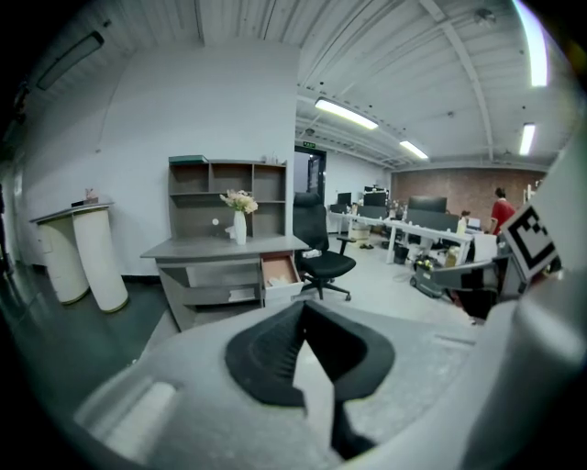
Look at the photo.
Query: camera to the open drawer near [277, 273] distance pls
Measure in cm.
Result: 81.6 cm
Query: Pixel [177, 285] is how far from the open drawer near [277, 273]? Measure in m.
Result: 0.744 m
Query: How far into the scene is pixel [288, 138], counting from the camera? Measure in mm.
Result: 1039 mm
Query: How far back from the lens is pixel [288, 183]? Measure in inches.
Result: 44.0 in
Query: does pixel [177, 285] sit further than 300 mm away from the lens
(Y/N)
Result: Y
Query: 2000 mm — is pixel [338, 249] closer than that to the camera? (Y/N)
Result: N
